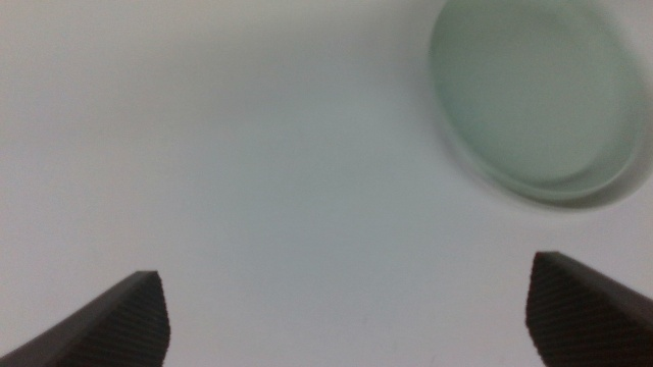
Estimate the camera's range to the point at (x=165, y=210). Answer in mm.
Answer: Roughly 351 mm
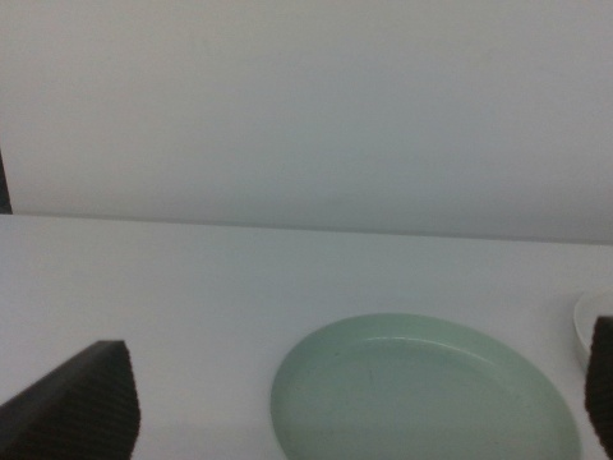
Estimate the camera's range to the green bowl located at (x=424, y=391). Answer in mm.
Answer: Roughly 377 mm
